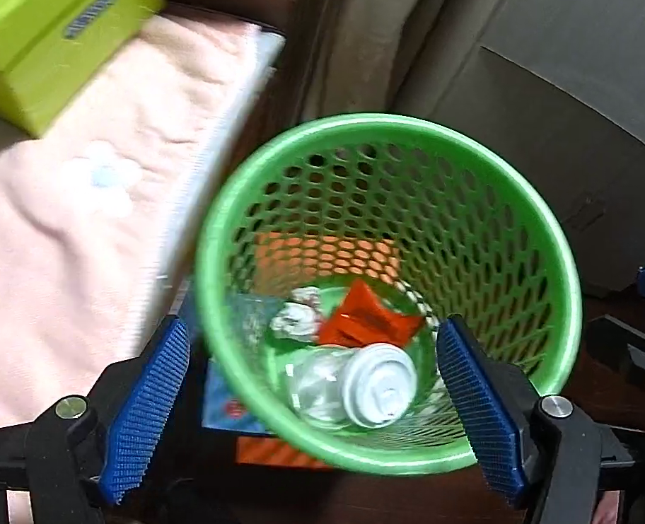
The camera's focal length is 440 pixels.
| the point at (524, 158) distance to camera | 24.9 inches |
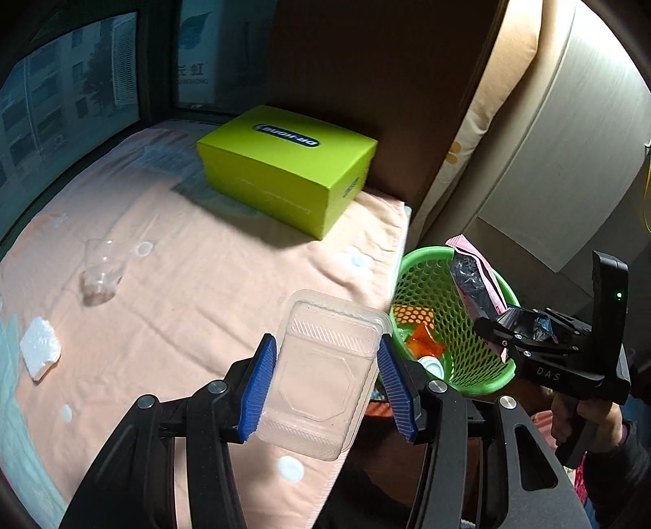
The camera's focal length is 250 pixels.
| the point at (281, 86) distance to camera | 12.1 inches |
